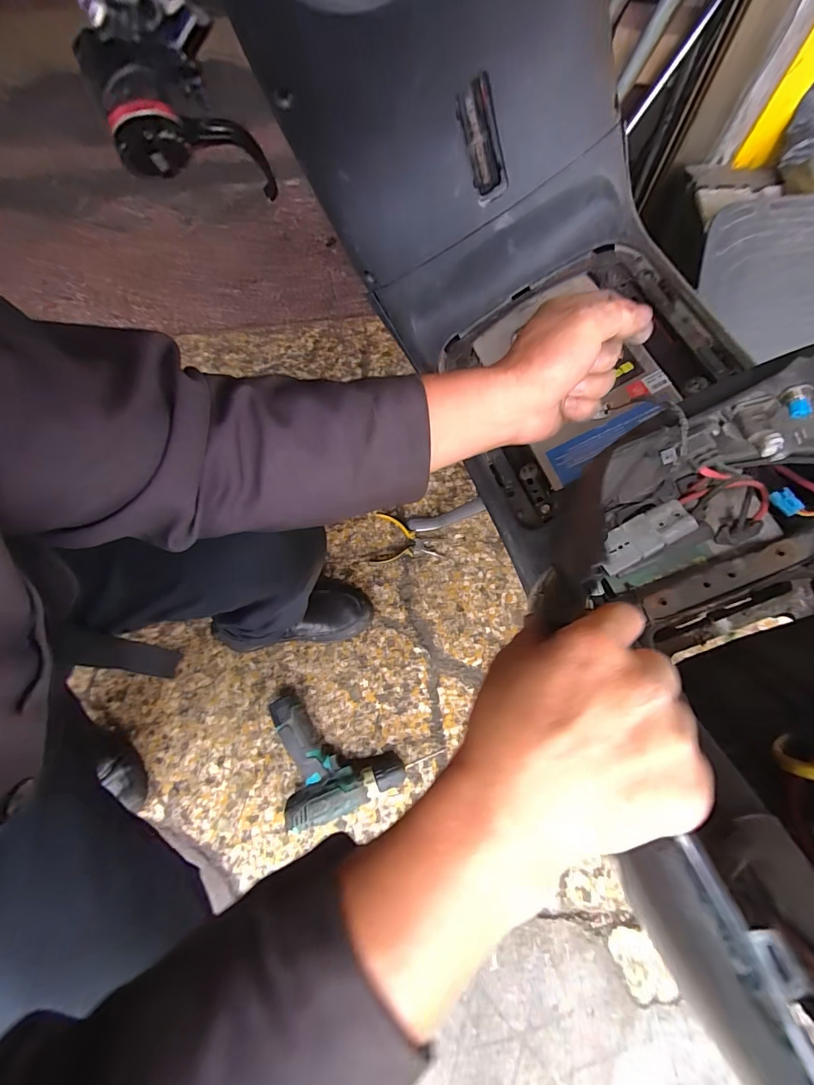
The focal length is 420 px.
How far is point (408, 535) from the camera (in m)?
0.807
